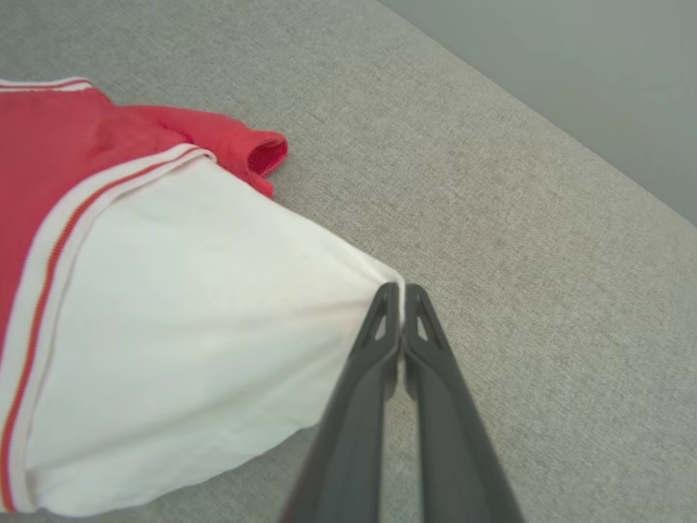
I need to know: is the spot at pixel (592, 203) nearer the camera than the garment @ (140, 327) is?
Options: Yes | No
No
